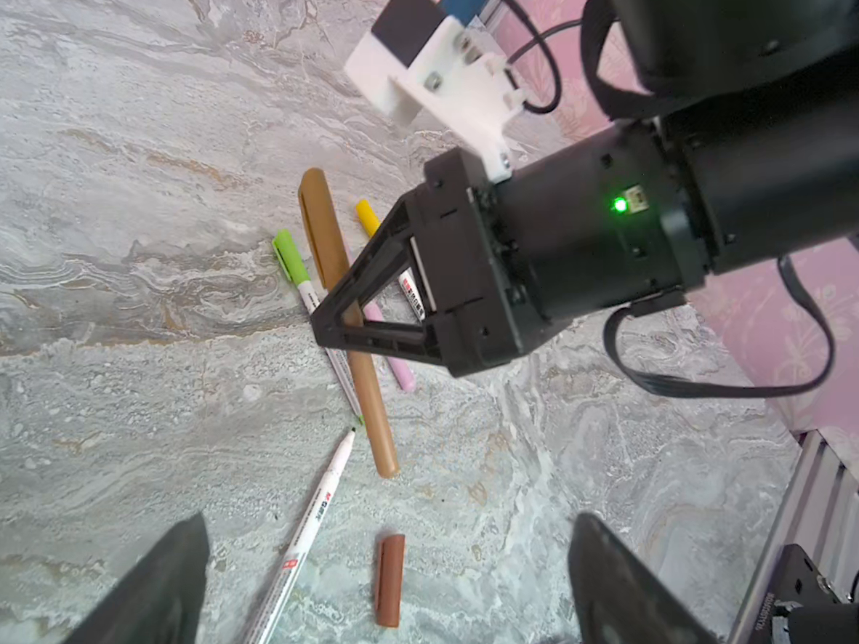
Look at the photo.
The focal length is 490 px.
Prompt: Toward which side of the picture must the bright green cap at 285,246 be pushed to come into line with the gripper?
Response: right

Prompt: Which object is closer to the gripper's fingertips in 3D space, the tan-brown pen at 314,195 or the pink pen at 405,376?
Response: tan-brown pen

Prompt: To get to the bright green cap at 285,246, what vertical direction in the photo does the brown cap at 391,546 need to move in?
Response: up

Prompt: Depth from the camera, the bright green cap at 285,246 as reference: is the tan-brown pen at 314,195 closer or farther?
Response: closer

